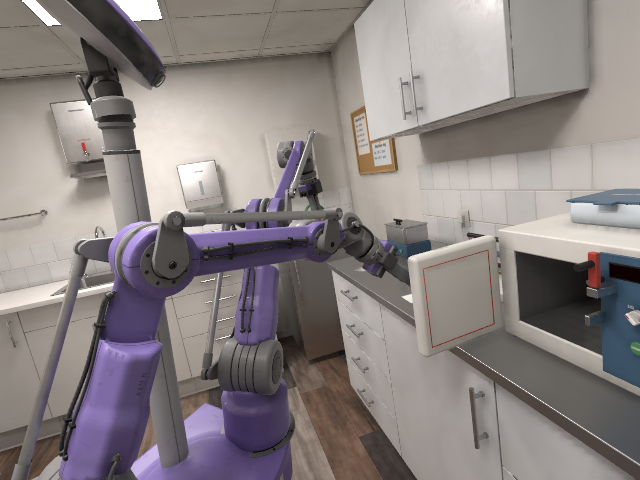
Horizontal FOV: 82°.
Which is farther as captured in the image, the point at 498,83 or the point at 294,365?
the point at 294,365

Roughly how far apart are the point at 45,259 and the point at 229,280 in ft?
4.646

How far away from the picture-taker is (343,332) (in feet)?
7.002

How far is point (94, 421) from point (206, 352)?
0.292m

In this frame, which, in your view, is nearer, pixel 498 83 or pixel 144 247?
pixel 144 247

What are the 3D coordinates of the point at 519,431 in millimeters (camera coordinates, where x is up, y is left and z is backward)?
(-432, -450, -829)

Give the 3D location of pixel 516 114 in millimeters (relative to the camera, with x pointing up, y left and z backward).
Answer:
(482, -755, -1412)

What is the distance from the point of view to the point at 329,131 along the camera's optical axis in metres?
3.159

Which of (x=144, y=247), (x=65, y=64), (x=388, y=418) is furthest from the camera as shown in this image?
(x=65, y=64)

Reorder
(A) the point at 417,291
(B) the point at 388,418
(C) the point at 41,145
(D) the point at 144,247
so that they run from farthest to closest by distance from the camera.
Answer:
(C) the point at 41,145
(B) the point at 388,418
(A) the point at 417,291
(D) the point at 144,247

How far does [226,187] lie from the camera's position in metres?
2.986

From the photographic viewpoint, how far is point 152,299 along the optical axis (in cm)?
54.1

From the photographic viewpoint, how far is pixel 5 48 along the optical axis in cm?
207.0

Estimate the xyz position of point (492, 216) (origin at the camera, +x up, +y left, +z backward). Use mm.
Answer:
(105, -773, -1646)

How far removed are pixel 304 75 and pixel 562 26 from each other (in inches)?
89.02

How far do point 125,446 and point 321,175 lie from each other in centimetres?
284.3

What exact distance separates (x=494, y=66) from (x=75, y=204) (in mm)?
2841

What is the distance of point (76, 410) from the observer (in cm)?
47.4

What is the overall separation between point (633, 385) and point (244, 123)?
2840mm

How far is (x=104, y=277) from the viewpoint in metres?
2.716

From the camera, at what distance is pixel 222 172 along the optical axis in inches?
116.62

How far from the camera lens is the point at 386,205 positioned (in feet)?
8.743

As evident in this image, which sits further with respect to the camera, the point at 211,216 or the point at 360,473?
the point at 360,473
